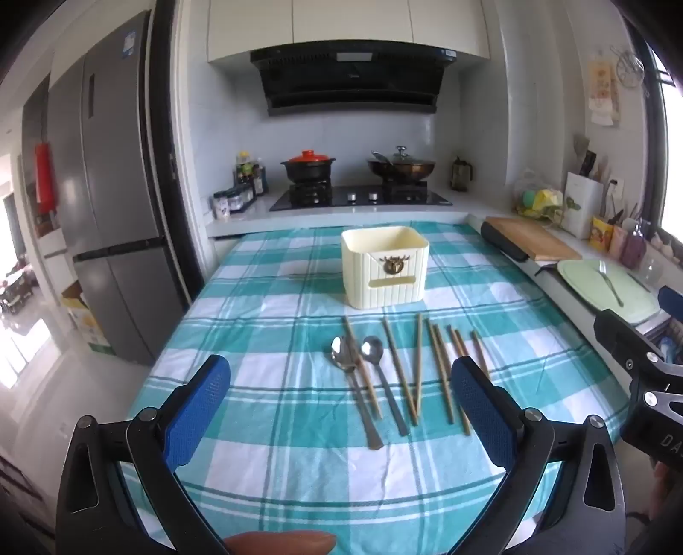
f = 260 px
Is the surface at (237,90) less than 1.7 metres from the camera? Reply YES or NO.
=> YES
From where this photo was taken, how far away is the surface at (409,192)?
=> Depth: 109.1 centimetres.
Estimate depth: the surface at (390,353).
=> Close to 41.8 centimetres.
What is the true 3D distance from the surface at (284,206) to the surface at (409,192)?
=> It comes to 54.2 centimetres.
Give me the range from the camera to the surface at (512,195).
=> 93.1 centimetres or so.
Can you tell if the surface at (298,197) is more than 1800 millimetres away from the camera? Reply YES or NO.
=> NO
